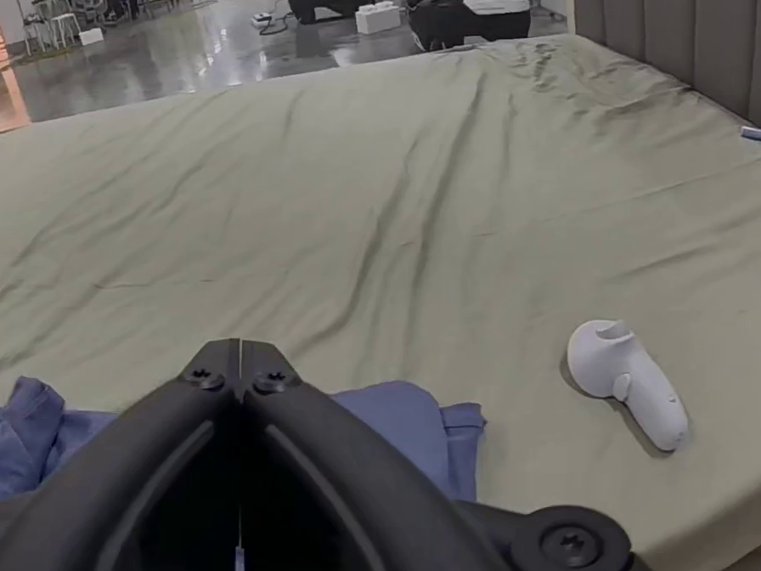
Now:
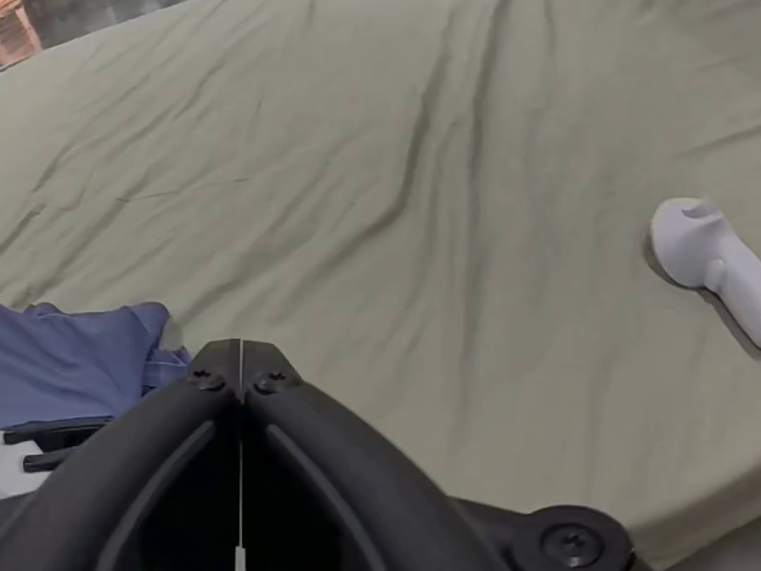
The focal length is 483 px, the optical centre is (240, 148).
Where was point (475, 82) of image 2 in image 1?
[428, 206]
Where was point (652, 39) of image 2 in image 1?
[599, 168]
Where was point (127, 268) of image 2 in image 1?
[97, 350]
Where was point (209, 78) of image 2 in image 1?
[186, 178]
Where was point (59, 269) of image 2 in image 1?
[31, 343]
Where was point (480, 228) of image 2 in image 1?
[415, 340]
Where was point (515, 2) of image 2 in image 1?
[476, 129]
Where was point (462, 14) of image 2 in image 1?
[425, 138]
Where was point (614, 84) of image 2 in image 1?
[556, 212]
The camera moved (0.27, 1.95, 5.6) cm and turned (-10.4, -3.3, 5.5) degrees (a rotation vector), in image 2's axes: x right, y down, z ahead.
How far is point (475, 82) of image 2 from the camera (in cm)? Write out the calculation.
In image 1: (428, 206)
Lens distortion: too large to triangulate
Depth ≈ 49.4 cm
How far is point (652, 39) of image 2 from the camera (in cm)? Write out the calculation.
In image 1: (599, 168)
Lens distortion: too large to triangulate
Depth ≈ 44.1 cm
